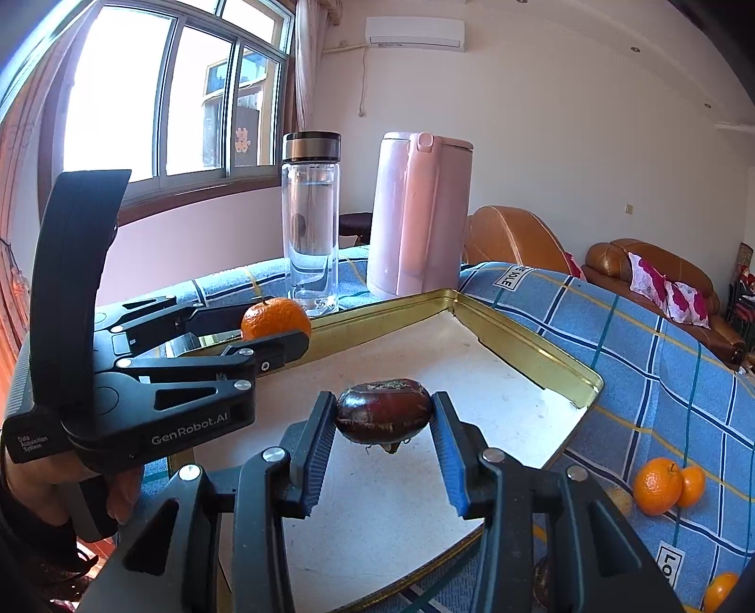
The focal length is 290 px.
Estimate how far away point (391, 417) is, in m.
0.101
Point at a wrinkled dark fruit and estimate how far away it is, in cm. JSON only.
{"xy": [383, 413], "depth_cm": 10.2}
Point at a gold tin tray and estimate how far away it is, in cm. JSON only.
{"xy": [546, 365], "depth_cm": 22.8}
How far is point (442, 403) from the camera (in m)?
0.105
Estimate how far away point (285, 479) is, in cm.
7.0
